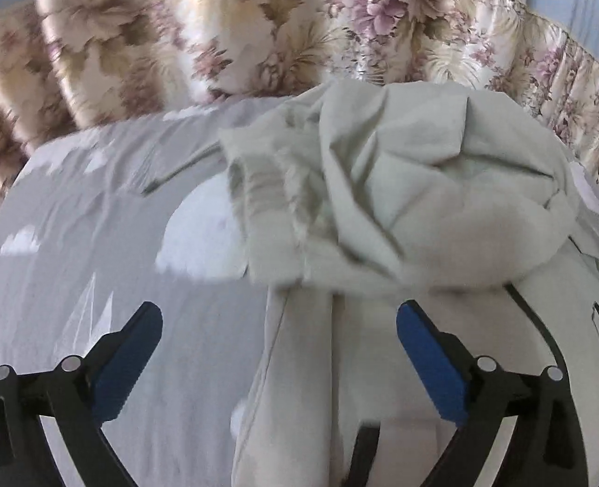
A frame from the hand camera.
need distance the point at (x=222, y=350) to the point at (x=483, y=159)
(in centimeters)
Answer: 26.3 cm
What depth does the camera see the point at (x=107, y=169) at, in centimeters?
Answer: 26.9 cm
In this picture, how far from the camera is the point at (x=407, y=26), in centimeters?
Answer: 34.2 cm
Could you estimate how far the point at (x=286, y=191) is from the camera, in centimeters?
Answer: 19.1 cm
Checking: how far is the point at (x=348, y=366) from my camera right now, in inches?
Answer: 6.3 in
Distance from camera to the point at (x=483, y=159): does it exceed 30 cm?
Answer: no
